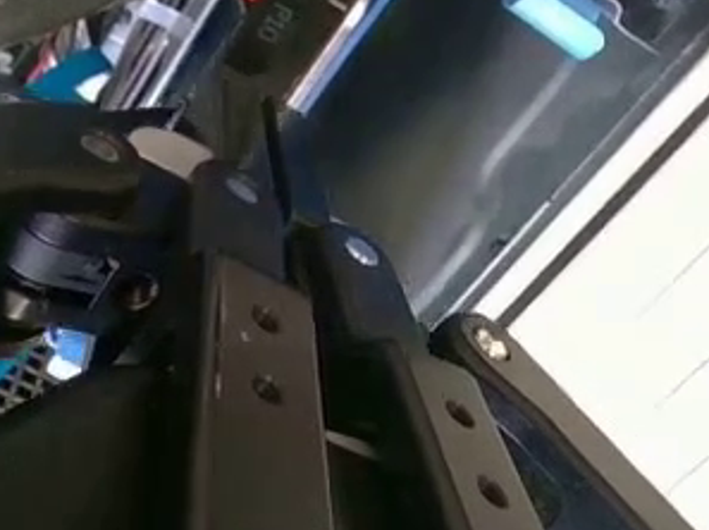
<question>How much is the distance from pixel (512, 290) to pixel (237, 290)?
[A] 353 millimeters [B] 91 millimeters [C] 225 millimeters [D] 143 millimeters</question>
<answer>B</answer>
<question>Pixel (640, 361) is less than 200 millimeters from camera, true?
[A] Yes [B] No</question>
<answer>B</answer>
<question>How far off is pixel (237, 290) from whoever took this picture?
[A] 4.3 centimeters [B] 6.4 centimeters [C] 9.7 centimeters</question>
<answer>C</answer>
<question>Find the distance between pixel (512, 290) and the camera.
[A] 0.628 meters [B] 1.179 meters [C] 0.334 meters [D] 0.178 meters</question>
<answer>D</answer>
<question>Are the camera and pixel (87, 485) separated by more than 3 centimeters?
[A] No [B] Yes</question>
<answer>B</answer>
